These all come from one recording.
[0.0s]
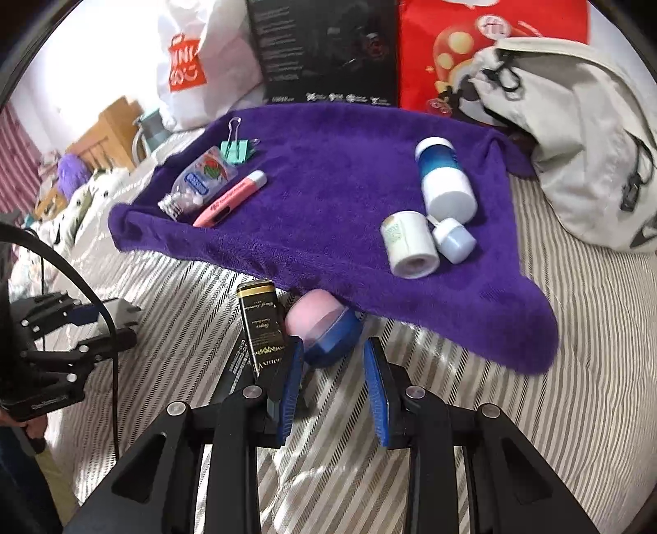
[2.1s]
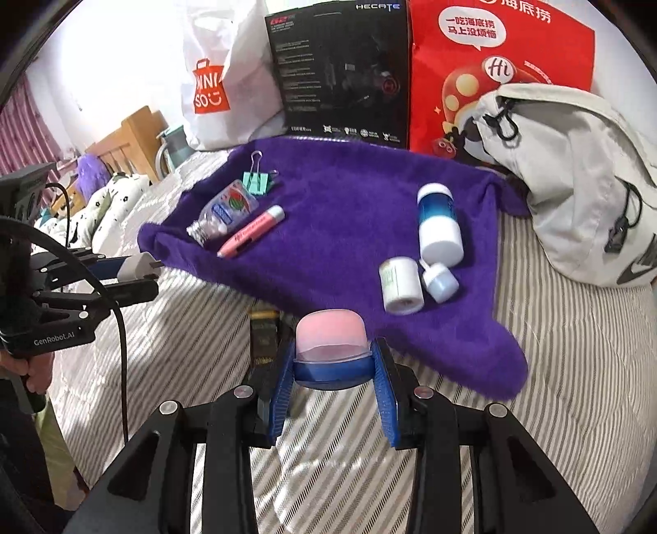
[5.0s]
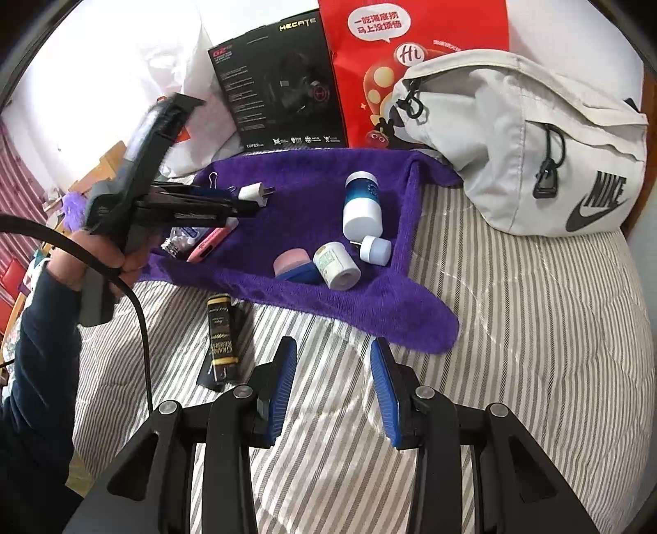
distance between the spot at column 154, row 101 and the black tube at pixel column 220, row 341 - 0.473 m.
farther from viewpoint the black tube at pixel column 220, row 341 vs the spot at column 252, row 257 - The spot at column 252, row 257.
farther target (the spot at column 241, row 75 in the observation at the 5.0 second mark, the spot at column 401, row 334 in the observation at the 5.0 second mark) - The spot at column 241, row 75 in the observation at the 5.0 second mark.
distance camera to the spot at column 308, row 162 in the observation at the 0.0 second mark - 0.226 m.
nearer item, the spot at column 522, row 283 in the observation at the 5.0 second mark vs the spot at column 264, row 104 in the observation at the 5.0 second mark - The spot at column 522, row 283 in the observation at the 5.0 second mark.
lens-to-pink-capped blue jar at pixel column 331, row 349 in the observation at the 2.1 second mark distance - 0.106 m.
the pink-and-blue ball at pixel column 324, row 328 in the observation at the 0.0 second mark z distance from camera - 0.127 m.
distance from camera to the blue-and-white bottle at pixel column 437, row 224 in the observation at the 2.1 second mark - 0.184 m.
